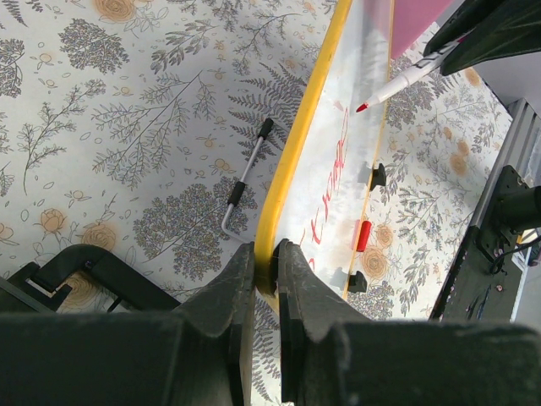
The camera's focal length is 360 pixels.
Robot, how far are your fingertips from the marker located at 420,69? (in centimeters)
15.7 cm
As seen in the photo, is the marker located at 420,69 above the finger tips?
yes
